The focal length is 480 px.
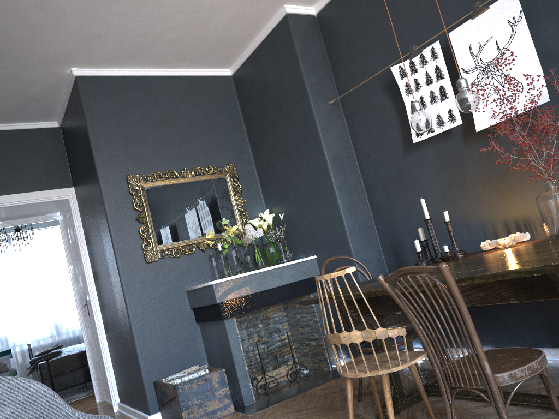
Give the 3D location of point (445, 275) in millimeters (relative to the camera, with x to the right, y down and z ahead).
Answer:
(531, 187, 1546)

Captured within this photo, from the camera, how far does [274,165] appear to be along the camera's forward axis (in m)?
4.50

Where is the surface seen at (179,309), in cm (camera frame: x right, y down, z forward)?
(-85, 78, 411)

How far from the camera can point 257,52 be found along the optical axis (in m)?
4.45

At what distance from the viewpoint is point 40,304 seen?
8.63 metres

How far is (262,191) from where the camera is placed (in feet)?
15.6

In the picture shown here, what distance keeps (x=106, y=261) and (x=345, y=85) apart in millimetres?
2548

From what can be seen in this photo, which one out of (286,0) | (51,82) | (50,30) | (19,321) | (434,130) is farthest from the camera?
(19,321)

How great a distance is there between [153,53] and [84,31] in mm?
674

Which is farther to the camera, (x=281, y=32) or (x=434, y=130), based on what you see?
(x=281, y=32)

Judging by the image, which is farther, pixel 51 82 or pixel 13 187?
pixel 13 187

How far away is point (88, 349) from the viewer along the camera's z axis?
557cm

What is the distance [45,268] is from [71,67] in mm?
5780

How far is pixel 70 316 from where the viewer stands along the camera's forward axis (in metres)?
8.78

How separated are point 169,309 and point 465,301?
265 centimetres

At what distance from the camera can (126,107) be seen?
14.0ft

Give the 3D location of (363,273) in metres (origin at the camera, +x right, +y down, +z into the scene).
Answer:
(0.57, 0.38, 3.31)

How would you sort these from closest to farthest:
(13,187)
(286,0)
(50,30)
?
(50,30), (286,0), (13,187)

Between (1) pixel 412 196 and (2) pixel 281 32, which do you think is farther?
(2) pixel 281 32

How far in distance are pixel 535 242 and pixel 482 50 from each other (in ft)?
3.79

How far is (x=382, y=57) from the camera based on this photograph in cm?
359

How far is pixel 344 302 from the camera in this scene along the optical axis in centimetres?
220

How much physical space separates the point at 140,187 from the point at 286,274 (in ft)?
4.78
